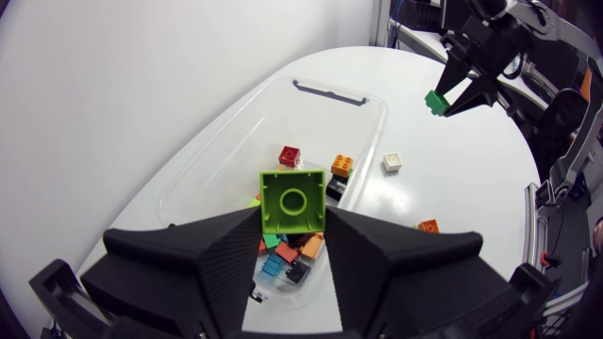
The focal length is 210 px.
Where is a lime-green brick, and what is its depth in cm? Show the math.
Location: (293, 200)
Opposite edges: (291, 171), (294, 233)
Size in pixels = sqrt((294 - 291)**2 + (233 - 171)**2) = 62 px
Real size ~ 3.2 cm
Depth = focal length * real size / size in pixels = 210 * 3.2 / 62 = 10.8 cm
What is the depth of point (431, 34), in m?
0.969
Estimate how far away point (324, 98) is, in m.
0.326
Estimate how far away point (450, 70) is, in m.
0.225
